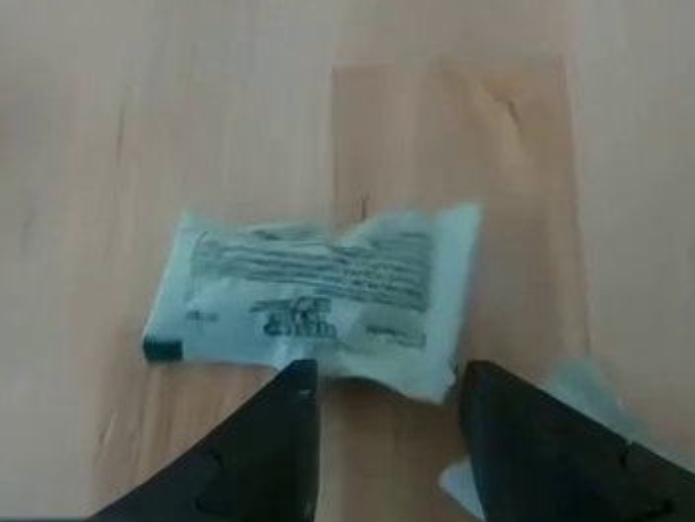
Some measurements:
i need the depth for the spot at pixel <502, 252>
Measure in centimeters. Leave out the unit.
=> 10.3
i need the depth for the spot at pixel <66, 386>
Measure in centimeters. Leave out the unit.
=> 10.4
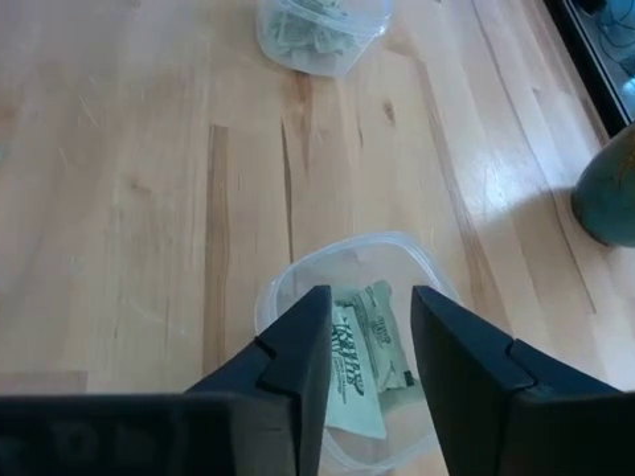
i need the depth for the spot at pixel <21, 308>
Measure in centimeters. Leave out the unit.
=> 17.2
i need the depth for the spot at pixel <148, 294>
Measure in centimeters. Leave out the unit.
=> 19.2
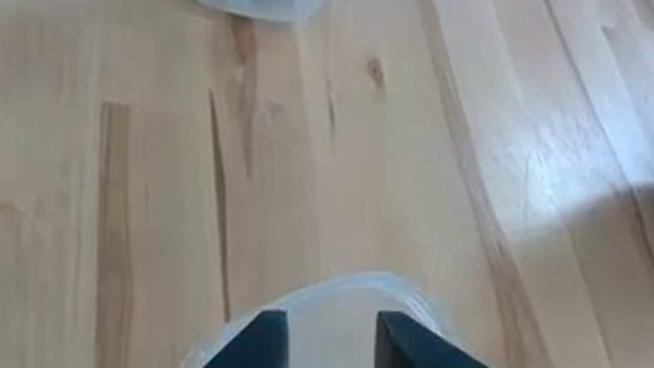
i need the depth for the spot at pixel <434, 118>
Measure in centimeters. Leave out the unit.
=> 33.1
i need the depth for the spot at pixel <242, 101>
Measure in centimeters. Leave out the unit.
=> 28.4
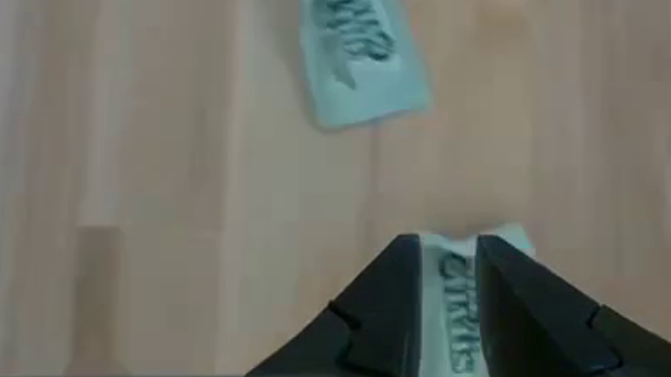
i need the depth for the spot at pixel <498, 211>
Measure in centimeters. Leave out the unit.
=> 15.4
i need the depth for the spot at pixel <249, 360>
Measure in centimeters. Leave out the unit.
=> 16.1
